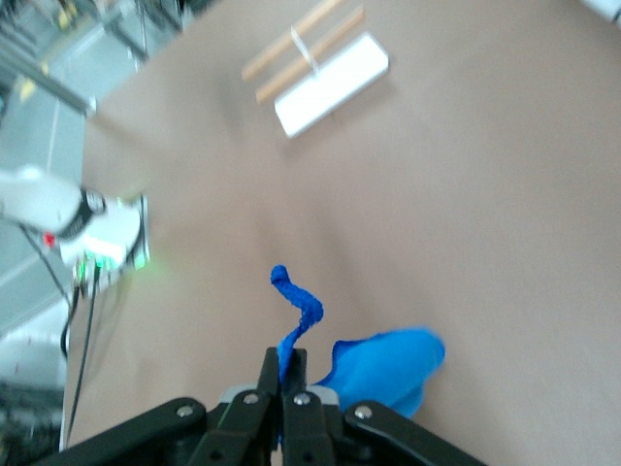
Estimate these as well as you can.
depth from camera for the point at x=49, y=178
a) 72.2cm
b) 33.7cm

a)

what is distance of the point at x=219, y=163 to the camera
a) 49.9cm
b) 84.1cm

b)

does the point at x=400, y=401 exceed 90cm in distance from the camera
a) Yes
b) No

b)

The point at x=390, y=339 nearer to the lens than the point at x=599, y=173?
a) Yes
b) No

a)

